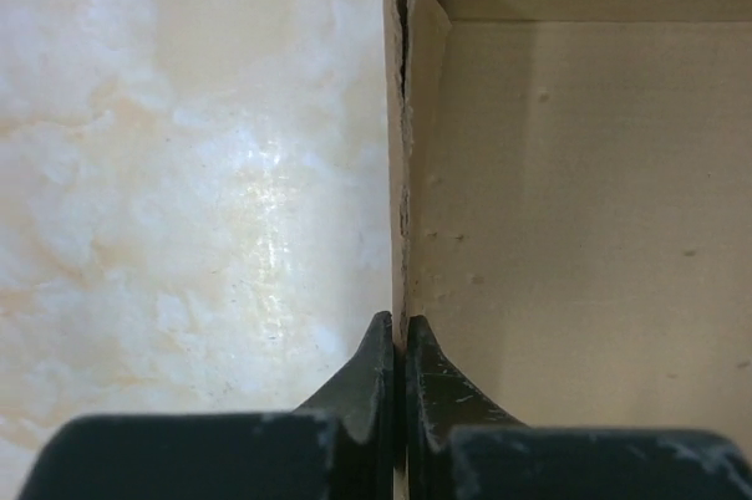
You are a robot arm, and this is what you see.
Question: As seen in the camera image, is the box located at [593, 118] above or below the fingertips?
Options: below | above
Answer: above

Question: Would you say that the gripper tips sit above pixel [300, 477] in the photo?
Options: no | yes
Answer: yes

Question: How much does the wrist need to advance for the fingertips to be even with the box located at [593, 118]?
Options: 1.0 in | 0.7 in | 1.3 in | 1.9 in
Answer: 1.9 in

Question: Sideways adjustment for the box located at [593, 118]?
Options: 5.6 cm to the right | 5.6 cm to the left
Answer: 5.6 cm to the right

